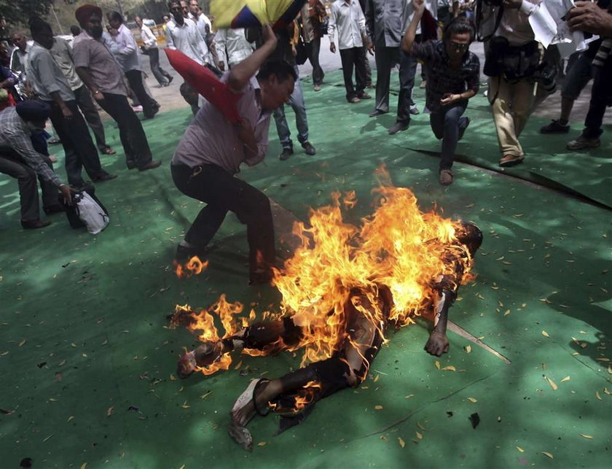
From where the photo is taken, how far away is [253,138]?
3.77m

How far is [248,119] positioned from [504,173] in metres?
3.85

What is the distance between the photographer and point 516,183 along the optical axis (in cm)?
544

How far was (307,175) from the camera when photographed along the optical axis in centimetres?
663

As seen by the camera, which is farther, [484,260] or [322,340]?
[484,260]

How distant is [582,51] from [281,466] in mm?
6768

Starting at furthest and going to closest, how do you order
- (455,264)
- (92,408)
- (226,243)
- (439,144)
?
(439,144)
(226,243)
(455,264)
(92,408)

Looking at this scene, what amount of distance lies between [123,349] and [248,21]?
2.87 meters

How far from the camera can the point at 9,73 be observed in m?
7.59

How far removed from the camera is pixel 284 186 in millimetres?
6371

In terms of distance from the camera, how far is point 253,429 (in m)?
2.73

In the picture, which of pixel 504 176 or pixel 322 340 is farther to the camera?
pixel 504 176

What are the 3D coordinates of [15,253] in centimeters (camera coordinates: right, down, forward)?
(-392, 26, 559)

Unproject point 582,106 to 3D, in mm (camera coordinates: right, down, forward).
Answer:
(5099, -2351, 7637)

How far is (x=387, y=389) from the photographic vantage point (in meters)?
2.90

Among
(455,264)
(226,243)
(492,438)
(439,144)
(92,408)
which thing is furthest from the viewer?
(439,144)

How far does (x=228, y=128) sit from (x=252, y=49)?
4908mm

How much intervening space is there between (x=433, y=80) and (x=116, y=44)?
27.2 feet

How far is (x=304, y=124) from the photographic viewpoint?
7309 millimetres

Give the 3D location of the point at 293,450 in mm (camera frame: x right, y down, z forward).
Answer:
(-79, 1337, 2566)

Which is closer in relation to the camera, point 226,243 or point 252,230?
point 252,230

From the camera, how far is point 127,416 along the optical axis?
9.66 ft

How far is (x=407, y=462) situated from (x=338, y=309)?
1167 millimetres
